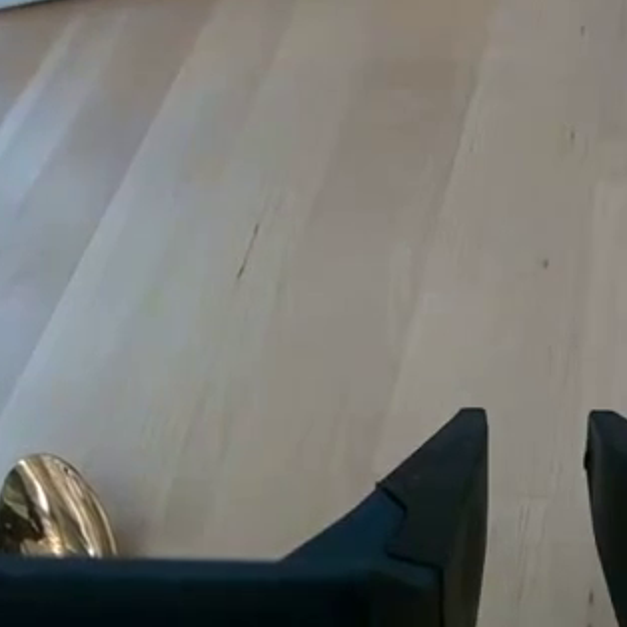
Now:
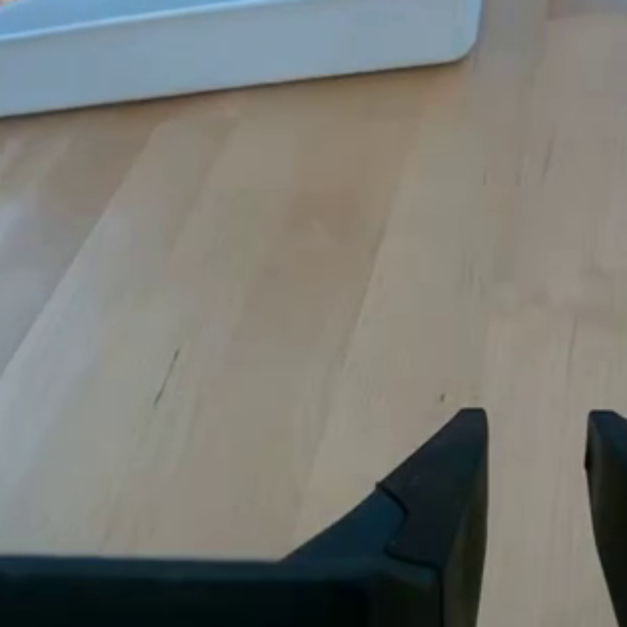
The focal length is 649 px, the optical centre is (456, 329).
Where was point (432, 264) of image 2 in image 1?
[527, 124]
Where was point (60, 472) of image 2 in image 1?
[148, 349]
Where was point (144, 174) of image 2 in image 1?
[209, 48]
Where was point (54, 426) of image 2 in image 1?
[139, 305]
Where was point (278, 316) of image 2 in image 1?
[361, 186]
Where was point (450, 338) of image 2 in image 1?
[551, 202]
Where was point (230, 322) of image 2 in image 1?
[310, 195]
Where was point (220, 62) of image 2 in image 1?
out of view
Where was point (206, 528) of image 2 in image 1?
[299, 402]
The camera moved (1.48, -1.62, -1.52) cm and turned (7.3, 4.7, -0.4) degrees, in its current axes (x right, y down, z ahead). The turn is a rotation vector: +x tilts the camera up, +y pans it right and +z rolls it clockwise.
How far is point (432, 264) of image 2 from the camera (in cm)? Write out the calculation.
Same point in image 1: (527, 124)
Lens distortion: small
Without the rotation = (527, 124) rotated by (-7.3, -4.7, 0.4) degrees = (473, 213)
Parallax in y = 213 − 264 = -51 px
Pixels from centre = 213 − 329 = -116 px
Depth = (focal length × move down − pixels from centre × move ahead) ÷ parallax = (649 × (-1.62) − (-116) × (-1.52)) ÷ (-51) = (-1051.38 − 176.32) ÷ (-51) = -1227.7 ÷ (-51) = 24.1 cm
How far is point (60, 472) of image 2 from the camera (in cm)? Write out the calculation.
Same point in image 1: (148, 349)
Lens distortion: small
Without the rotation = (148, 349) rotated by (-7.3, -4.7, 0.4) degrees = (75, 433)
Parallax in y = 433 − 472 = -39 px
Pixels from centre = 433 − 329 = 104 px
Depth = (focal length × move down − pixels from centre × move ahead) ÷ parallax = (649 × (-1.62) − 104 × (-1.52)) ÷ (-39) = (-1051.38 − (-158.08)) ÷ (-39) = -893.3 ÷ (-39) = 22.9 cm
